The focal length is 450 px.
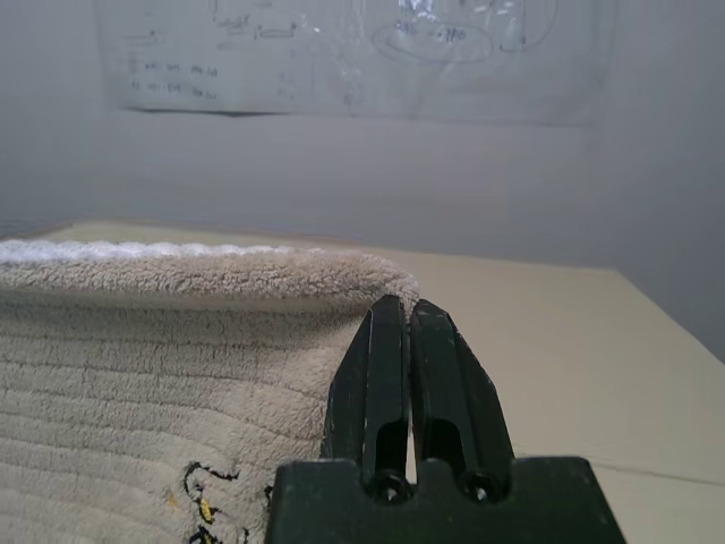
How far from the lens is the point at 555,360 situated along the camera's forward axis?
0.567 meters

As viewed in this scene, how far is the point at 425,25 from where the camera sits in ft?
3.563

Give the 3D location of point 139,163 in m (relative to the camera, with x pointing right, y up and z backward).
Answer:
(-0.650, 0.330, -1.317)

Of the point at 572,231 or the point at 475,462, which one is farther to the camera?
the point at 572,231

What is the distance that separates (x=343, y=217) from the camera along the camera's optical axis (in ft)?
4.110

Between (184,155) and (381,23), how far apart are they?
65.7 centimetres

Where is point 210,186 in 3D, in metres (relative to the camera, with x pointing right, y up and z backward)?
(-0.432, 0.257, -1.298)

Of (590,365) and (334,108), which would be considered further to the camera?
(334,108)

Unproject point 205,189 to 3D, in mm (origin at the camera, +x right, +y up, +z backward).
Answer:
(-447, 248, -1305)

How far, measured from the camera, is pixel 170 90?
4.041 ft

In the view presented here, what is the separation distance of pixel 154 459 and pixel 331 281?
9.0 centimetres

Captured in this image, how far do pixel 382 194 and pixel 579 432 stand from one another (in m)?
0.883

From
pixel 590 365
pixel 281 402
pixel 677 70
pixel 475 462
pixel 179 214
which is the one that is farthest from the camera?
pixel 179 214

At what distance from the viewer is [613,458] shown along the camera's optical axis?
1.304 feet

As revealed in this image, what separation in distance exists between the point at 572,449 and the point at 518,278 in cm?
49.1

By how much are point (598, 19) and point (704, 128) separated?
0.370m

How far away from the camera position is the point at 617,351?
0.597 meters

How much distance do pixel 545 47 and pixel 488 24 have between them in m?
0.148

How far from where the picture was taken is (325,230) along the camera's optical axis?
1.273 m

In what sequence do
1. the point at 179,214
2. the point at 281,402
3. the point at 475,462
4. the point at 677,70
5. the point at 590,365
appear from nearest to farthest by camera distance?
the point at 475,462 < the point at 281,402 < the point at 590,365 < the point at 677,70 < the point at 179,214

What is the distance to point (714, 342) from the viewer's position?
1.256m

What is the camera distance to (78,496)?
164 millimetres

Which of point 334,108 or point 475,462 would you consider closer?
point 475,462
